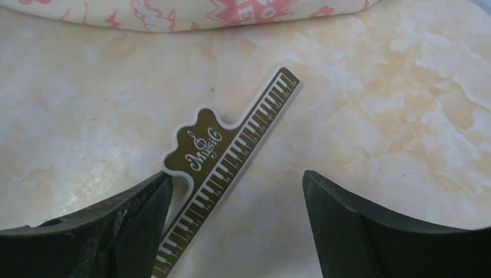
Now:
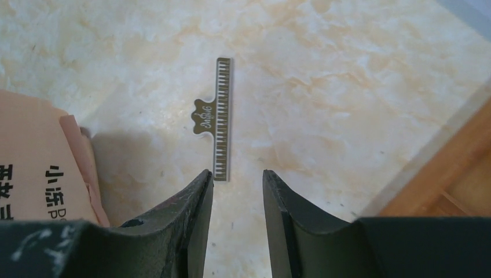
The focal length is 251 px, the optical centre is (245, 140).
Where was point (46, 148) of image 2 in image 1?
out of view
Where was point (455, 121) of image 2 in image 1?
out of view
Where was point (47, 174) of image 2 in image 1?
out of view
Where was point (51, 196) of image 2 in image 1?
out of view
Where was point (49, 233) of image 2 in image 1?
on the gripper
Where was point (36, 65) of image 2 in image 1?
out of view
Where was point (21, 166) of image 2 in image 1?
out of view
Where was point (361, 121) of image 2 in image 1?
out of view
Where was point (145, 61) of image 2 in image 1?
hidden
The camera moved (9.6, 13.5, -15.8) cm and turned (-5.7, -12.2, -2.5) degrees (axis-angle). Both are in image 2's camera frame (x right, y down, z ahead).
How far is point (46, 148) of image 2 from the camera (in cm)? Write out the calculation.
Same point in image 1: out of view, so can't triangulate
Depth ≈ 19.5 cm
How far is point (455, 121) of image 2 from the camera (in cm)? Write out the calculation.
Same point in image 1: out of view, so can't triangulate
Depth ≈ 26.2 cm
